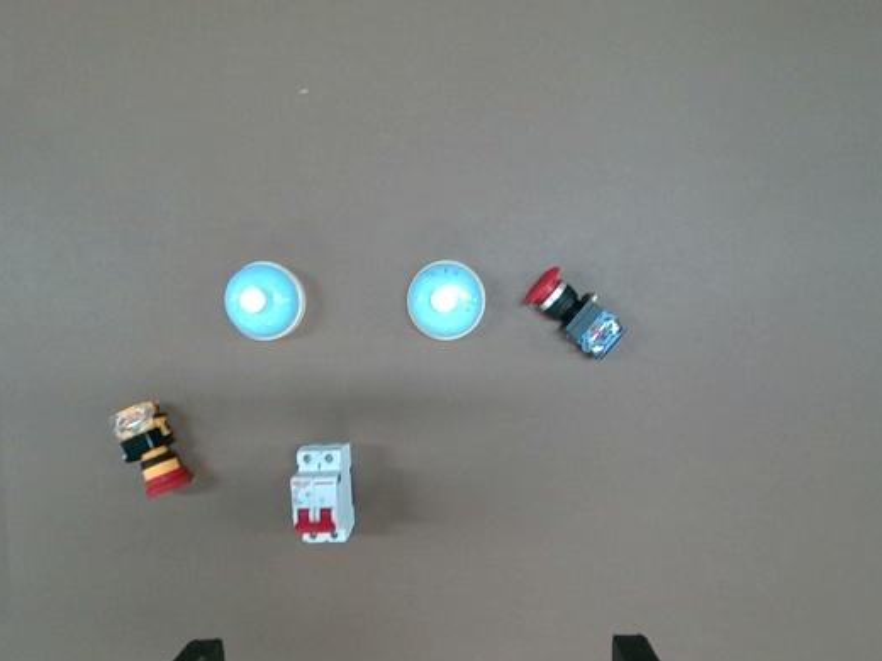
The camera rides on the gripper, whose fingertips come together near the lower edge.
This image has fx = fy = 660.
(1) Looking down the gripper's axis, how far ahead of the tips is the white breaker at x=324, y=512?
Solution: ~13.3 in
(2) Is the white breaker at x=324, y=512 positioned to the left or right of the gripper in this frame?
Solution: left
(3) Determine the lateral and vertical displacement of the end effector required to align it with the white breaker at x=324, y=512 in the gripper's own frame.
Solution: 3.6 in left; 2.3 in down
